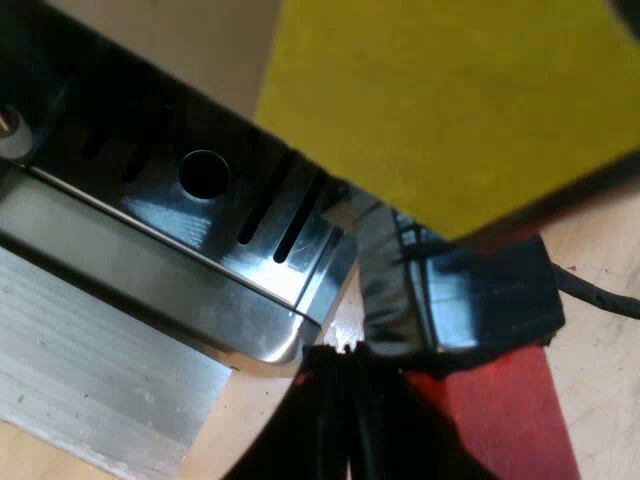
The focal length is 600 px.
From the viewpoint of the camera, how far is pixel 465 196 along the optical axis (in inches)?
2.33

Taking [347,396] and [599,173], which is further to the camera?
[347,396]

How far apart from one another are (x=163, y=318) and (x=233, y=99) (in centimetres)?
17.1

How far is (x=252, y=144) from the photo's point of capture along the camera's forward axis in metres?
0.24

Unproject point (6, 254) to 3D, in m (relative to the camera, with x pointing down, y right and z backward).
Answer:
(0.000, -0.111, -0.211)

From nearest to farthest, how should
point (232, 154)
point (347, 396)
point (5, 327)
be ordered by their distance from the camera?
point (347, 396), point (5, 327), point (232, 154)

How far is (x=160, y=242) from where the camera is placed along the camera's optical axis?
0.22 meters

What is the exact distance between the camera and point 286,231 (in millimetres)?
235

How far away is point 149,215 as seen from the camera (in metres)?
0.22

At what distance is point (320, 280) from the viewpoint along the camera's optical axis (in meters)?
0.24

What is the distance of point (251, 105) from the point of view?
0.06m

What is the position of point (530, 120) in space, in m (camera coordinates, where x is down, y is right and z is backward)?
(-0.010, 0.015, -0.046)

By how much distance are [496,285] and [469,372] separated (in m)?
0.01

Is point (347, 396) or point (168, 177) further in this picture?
point (168, 177)

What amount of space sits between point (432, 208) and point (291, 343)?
17.2cm

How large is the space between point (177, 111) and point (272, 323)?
0.09m

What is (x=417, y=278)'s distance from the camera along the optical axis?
0.10 meters

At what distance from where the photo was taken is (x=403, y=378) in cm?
10.1

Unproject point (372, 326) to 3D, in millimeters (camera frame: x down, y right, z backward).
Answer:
(13, 8, -107)

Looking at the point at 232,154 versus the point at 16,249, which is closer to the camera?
the point at 16,249

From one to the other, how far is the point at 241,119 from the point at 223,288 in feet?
0.22

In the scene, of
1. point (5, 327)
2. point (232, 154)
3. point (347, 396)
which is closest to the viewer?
point (347, 396)

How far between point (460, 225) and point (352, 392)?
42mm
